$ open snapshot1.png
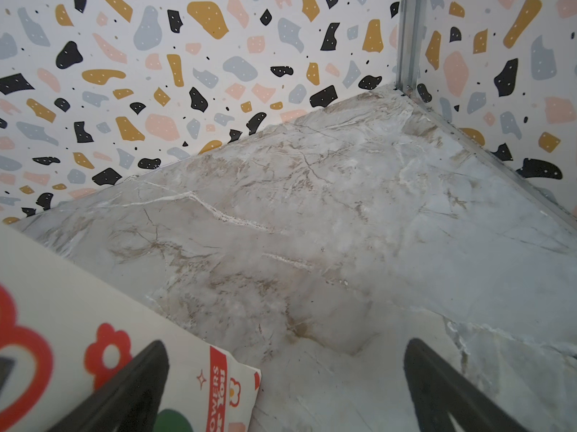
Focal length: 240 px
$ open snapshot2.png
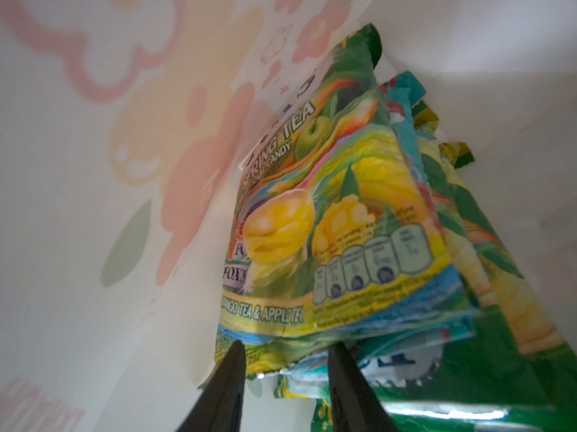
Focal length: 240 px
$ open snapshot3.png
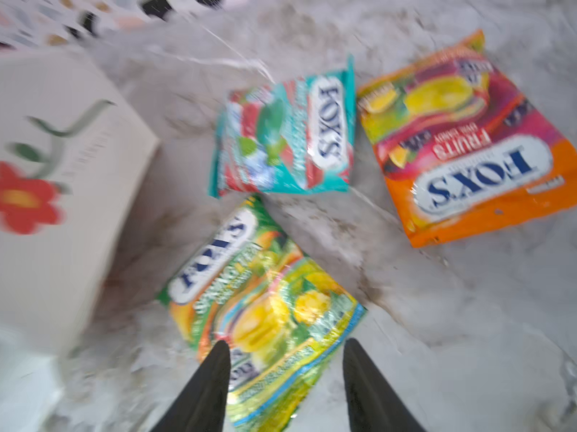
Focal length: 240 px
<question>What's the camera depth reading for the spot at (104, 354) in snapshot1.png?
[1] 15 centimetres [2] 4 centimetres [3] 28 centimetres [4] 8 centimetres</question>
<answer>4</answer>
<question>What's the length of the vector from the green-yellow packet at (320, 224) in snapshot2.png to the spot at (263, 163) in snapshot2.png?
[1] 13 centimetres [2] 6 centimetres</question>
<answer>2</answer>
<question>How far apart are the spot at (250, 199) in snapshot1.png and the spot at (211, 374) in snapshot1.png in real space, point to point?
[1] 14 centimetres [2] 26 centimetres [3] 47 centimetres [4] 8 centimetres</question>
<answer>2</answer>
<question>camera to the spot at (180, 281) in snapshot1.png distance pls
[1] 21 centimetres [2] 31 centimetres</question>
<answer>2</answer>
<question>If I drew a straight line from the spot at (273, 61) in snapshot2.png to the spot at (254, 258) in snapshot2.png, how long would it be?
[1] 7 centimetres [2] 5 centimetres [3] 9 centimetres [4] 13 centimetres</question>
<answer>3</answer>
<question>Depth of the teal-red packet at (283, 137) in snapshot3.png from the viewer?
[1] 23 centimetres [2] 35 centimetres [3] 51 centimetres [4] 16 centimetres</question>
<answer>1</answer>
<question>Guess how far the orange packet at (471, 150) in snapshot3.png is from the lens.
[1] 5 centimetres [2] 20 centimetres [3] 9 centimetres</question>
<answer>2</answer>
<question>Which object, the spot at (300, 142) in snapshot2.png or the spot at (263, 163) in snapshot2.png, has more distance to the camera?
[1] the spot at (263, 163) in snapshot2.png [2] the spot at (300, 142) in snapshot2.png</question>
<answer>1</answer>
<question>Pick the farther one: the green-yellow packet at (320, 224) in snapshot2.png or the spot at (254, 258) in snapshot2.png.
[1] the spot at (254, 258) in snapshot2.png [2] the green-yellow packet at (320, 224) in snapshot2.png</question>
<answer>1</answer>
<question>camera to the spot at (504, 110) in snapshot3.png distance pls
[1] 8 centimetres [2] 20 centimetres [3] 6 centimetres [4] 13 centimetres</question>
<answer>2</answer>
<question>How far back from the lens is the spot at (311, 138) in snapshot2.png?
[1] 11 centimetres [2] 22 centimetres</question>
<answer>1</answer>
